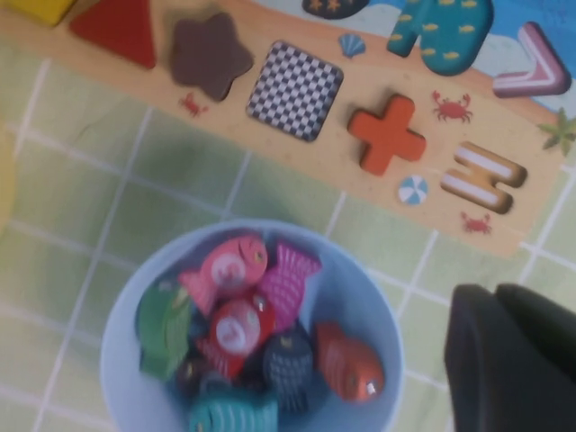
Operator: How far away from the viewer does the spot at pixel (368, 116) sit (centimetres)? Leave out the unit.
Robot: 24.8
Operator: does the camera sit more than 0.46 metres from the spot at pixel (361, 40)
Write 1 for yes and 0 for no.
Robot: 0
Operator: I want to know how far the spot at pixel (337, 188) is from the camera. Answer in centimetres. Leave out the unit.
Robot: 25.8
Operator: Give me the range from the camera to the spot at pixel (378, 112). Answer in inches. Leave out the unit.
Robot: 9.9
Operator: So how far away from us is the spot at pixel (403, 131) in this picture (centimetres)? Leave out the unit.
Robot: 25.2
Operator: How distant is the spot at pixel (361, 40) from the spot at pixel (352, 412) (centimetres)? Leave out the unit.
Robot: 17.0
